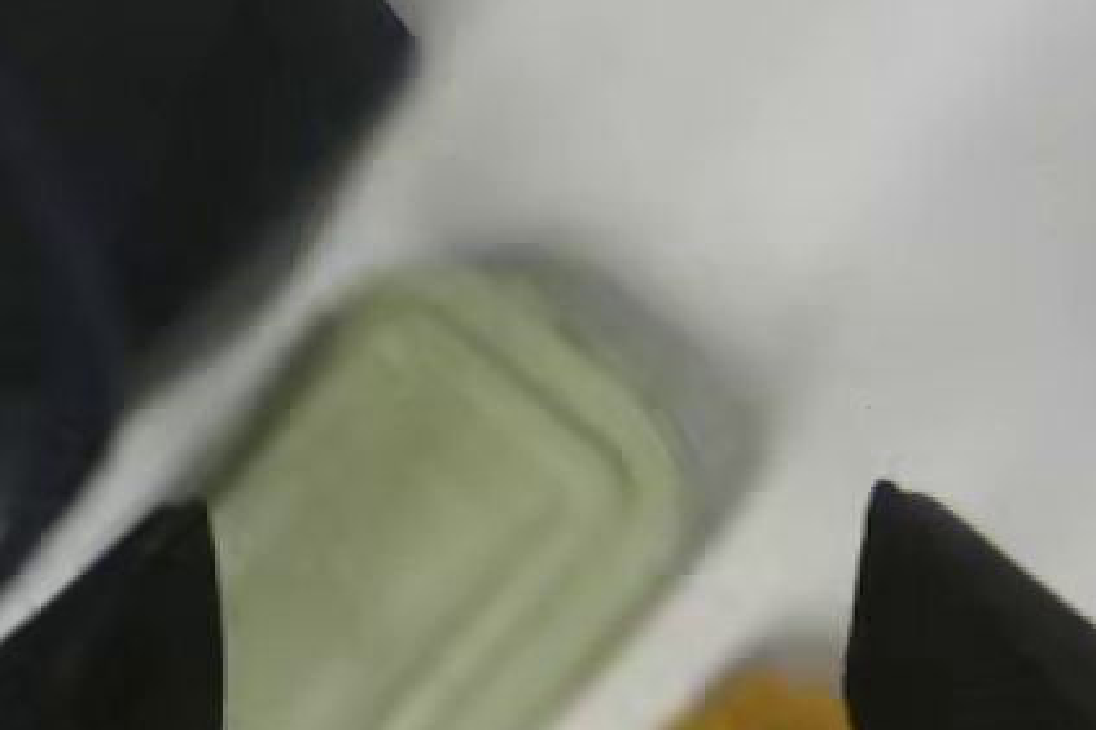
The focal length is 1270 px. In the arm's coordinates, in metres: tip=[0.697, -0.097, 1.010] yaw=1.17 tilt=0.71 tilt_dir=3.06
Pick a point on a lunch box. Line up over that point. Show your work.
Lunch box: at (449, 550)
Spot straight below the gripper: (740, 611)
Error right in the picture: about -0.063 m
Error up in the picture: about 0.013 m
Picture right, in the arm's axes = (cos(yaw), sin(yaw)) = (cos(1.17), sin(1.17)) = (0.390, 0.921)
Picture up, in the arm's axes = (-sin(yaw), cos(yaw)) = (-0.921, 0.390)
Move = error right * picture right + error up * picture up = -0.063 * (0.390, 0.921) + 0.013 * (-0.921, 0.390) = (-0.037, -0.053) m
New position = tip + move = (0.697, -0.097) + (-0.037, -0.053) = (0.660, -0.150) m
Length of the move = sqrt((-0.037)^2 + (-0.053)^2) = 0.065 m
Lined up before the move (within 0.02 m)? 0.065 >= 0.02, so no
